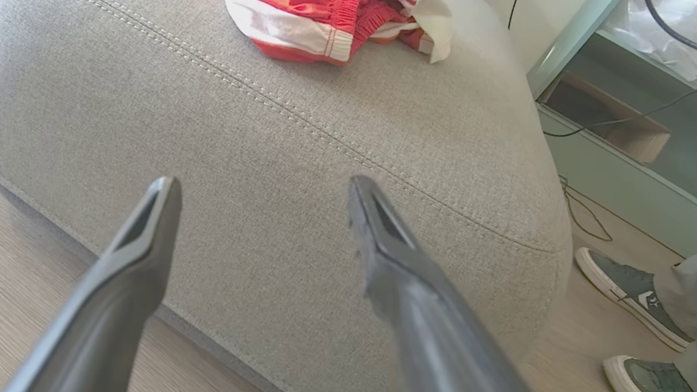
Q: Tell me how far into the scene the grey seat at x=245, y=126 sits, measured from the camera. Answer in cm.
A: Approximately 28.4 cm.
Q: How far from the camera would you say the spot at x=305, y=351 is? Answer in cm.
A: Approximately 34.4 cm.
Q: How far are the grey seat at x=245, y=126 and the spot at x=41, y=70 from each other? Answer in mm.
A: Approximately 176 mm.
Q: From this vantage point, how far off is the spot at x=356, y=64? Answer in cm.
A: Approximately 33.0 cm.
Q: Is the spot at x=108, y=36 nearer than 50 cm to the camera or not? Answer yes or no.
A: Yes.
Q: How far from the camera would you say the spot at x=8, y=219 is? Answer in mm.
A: Approximately 437 mm.
